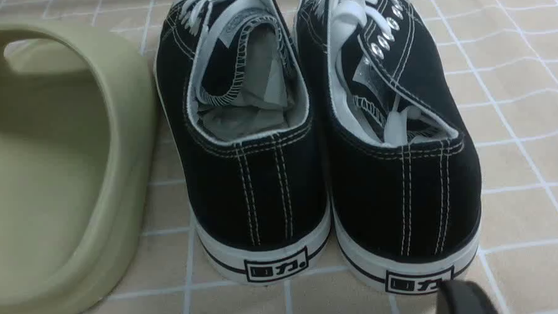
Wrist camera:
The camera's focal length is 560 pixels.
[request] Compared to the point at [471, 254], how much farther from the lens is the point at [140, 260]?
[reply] 52 millimeters.
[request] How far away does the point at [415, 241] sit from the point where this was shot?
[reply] 238 millimeters.
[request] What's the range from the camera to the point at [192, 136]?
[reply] 245 millimeters.
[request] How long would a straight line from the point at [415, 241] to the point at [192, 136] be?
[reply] 106 millimeters.
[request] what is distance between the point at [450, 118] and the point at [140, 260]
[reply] 176 millimeters.
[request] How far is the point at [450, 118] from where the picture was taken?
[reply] 233 millimeters.
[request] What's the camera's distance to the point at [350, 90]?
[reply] 253 millimeters.
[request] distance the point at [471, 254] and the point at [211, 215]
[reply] 118 millimeters.
